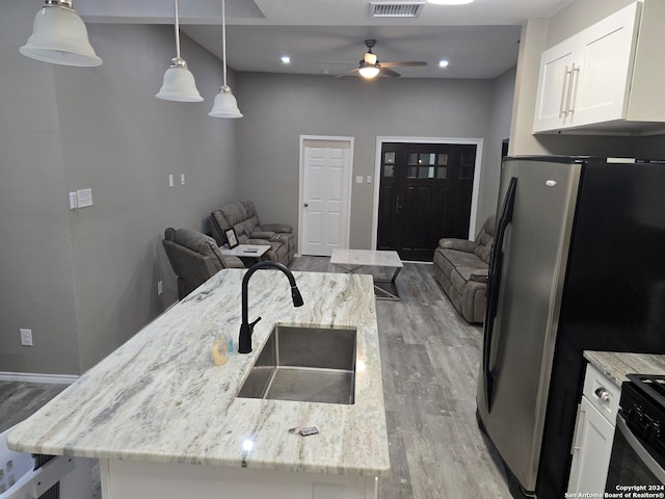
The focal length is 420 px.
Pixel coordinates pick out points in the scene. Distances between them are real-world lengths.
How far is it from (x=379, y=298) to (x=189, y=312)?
342 cm

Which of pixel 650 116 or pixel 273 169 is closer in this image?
pixel 650 116

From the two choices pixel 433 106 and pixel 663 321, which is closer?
pixel 663 321

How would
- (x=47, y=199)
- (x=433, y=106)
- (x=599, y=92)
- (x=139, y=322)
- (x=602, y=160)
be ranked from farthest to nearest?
1. (x=433, y=106)
2. (x=139, y=322)
3. (x=47, y=199)
4. (x=599, y=92)
5. (x=602, y=160)

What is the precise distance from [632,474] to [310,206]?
6.07 m

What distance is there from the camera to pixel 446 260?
17.8ft

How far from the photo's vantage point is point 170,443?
3.64 ft

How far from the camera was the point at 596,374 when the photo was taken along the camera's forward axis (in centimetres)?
170

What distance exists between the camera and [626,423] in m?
1.47

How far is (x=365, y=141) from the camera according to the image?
22.4ft

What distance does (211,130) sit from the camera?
5.62 m

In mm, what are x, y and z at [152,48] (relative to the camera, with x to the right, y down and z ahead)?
(-1650, -1841, 3863)

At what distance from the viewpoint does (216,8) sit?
3.05 metres

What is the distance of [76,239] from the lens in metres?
2.93

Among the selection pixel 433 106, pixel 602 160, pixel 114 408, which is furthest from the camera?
pixel 433 106

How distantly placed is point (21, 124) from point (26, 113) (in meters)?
0.08

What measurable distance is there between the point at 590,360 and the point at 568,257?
43cm

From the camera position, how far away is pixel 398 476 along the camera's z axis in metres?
2.25

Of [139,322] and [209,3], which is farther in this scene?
[139,322]

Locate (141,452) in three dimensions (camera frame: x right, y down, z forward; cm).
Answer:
(-49, 52, 108)

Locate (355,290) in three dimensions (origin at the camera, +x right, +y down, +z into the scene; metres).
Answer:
(0.13, 0.24, 2.44)

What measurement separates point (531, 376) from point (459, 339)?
87.2 inches

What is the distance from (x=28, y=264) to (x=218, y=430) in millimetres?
2534
